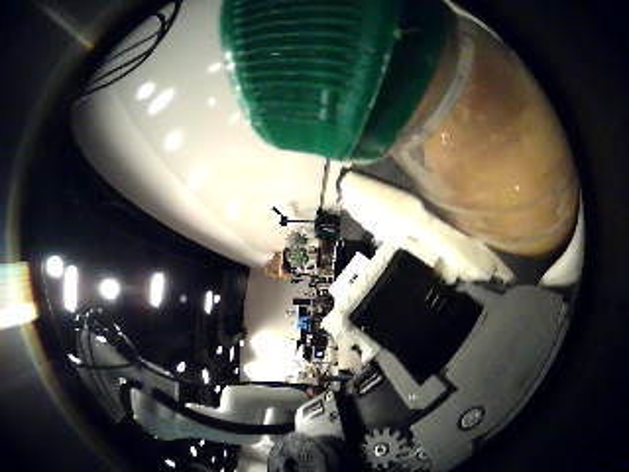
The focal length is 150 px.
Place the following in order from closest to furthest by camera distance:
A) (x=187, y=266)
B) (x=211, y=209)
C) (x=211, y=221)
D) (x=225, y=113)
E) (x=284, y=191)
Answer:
1. (x=225, y=113)
2. (x=284, y=191)
3. (x=211, y=209)
4. (x=211, y=221)
5. (x=187, y=266)

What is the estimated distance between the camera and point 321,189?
112.5 cm

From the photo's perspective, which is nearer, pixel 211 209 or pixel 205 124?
pixel 205 124

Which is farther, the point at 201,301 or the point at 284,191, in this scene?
the point at 201,301

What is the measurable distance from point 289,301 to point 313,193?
5.957 meters

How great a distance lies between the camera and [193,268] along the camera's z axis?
3.646m

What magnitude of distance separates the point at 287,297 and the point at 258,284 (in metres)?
1.492

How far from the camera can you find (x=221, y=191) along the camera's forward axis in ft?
4.128

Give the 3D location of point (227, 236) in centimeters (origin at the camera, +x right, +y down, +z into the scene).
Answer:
(-164.1, 7.6, 255.6)

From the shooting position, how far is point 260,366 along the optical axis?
4.738 m

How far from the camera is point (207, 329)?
12.117 ft

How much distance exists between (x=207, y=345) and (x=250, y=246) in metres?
4.057

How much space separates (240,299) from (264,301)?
1068mm

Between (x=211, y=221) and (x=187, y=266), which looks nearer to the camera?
(x=211, y=221)

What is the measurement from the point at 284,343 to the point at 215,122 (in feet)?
22.915

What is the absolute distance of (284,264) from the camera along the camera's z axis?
8.978 feet

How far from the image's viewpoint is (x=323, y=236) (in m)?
1.745

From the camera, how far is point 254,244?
111.00 inches

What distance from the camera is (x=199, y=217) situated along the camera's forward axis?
6.154 feet

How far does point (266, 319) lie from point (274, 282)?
1.673 m

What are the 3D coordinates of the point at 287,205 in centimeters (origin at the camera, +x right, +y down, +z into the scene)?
(-25.6, -25.6, 138.4)

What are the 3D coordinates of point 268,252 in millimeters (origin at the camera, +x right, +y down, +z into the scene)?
(-1045, 442, 3252)

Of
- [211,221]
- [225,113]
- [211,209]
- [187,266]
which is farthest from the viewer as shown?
[187,266]
